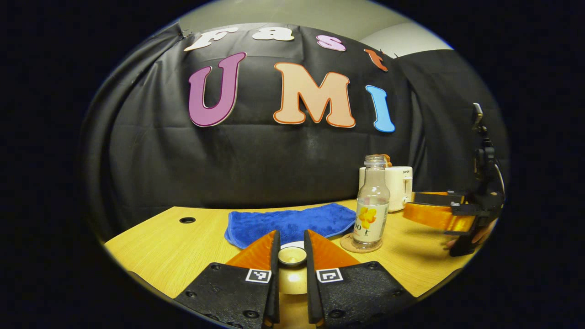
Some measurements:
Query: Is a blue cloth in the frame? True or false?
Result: True
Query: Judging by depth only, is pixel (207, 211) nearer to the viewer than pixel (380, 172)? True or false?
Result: False
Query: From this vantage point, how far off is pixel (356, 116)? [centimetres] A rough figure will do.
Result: Around 54 cm
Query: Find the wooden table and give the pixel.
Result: (183, 246)
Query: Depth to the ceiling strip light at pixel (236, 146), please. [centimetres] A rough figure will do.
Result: Not in this picture
